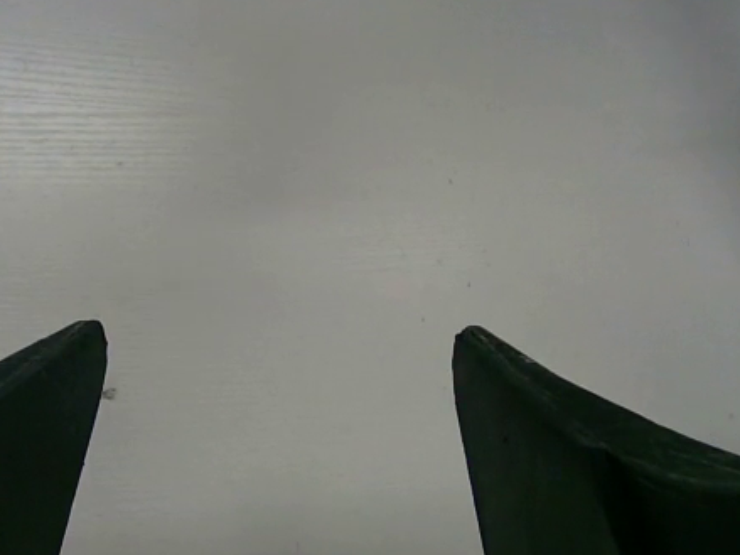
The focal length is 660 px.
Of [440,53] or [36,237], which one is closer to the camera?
[36,237]

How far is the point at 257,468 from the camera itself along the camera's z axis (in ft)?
1.260

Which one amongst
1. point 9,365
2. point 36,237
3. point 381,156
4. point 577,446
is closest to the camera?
point 577,446

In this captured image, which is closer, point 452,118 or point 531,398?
point 531,398

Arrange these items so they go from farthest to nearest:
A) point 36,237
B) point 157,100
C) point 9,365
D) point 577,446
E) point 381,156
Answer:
point 381,156
point 157,100
point 36,237
point 9,365
point 577,446

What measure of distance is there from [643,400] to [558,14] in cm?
27.7

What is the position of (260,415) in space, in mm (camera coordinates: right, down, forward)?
(-65, 81, 386)

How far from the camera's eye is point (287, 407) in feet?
1.286

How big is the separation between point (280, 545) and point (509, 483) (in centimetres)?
31.2

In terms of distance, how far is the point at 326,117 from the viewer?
40.8 centimetres

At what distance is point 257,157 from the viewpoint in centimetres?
39.2

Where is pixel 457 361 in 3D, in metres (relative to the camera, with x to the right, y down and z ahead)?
(0.019, 0.018, 0.147)

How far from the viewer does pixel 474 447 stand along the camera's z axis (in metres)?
0.132

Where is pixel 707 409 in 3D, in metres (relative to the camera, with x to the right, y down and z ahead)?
(0.241, 0.094, 0.501)

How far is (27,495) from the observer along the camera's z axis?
10.3 cm

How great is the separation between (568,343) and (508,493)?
368 millimetres

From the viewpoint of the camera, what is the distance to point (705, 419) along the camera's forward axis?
500 mm

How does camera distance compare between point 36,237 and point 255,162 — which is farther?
point 255,162

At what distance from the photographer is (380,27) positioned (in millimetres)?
424

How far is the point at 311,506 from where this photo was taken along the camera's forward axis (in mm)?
395

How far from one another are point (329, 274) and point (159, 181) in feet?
0.380

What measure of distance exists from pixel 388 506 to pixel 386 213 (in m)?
0.182

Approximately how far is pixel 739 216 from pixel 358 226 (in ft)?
0.993
